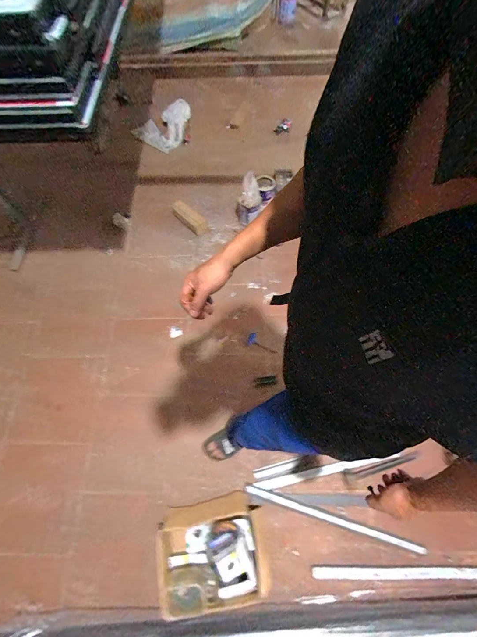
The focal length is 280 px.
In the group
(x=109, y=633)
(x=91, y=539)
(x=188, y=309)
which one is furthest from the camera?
(x=91, y=539)

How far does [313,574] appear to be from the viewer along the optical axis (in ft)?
3.429

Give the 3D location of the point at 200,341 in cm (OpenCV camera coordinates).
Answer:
(-20.1, 12.1, 146.7)

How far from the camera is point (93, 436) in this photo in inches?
50.45

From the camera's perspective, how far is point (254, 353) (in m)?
1.397

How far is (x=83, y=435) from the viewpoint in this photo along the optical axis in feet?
4.200

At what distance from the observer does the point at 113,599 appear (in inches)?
39.98

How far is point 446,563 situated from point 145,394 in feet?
4.553

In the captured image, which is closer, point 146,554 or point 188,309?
point 188,309

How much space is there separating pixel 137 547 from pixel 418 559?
1073 millimetres

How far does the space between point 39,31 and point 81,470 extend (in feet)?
4.716

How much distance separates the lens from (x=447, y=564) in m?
1.061

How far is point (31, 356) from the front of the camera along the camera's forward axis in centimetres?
135.7

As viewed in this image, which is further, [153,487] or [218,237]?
[218,237]

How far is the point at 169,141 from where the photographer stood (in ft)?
6.608

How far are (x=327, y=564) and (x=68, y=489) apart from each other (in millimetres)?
1092

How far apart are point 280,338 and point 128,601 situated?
118.5 cm

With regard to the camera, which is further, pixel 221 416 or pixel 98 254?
pixel 98 254

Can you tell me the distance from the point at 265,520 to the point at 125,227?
183.1 cm

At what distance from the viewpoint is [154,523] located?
111.7 cm

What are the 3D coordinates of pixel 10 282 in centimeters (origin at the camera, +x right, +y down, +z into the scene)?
(-122.8, -19.3, 150.1)

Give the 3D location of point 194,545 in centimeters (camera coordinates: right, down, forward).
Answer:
(-16.4, 83.3, 102.3)

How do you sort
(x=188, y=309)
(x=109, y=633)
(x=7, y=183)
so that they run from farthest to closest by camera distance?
(x=7, y=183)
(x=109, y=633)
(x=188, y=309)
